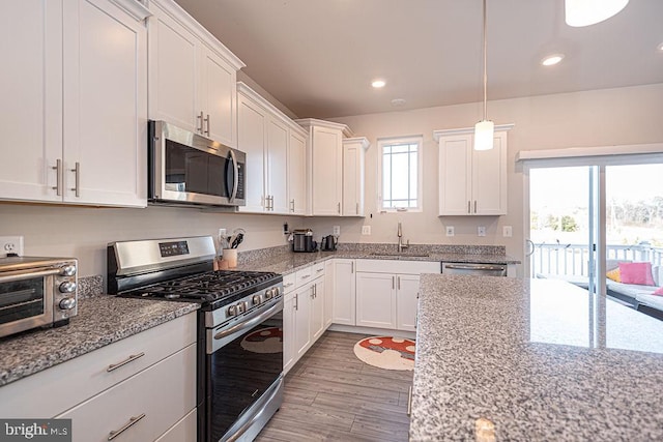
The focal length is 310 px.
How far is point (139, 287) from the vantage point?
1726 mm

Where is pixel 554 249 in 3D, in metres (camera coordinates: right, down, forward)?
(2.55, 0.33, 3.57)

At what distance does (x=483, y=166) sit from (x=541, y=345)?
2.89 m

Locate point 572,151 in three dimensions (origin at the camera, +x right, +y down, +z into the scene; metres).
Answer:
(2.63, -0.76, 3.41)

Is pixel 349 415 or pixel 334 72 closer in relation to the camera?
pixel 349 415

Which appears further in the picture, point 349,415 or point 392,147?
point 392,147

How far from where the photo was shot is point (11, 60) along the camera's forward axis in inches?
41.1

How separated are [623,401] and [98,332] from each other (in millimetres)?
1456

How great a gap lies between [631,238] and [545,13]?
8.88ft

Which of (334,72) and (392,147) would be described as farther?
(392,147)

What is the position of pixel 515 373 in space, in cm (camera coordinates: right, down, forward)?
(44, 37, 75)

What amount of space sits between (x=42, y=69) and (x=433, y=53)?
2599 mm

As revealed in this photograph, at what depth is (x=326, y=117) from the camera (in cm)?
427

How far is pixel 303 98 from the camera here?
3654 mm

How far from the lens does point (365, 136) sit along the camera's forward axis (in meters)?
4.12

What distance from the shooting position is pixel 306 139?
11.9 feet

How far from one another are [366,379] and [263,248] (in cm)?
158

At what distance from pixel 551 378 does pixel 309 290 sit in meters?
2.28

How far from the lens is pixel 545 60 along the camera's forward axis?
9.07 feet

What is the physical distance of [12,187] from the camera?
1049 mm

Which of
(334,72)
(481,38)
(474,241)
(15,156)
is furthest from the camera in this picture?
(474,241)

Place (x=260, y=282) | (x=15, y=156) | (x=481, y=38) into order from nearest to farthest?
(x=15, y=156), (x=260, y=282), (x=481, y=38)

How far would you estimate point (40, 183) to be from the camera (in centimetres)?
113
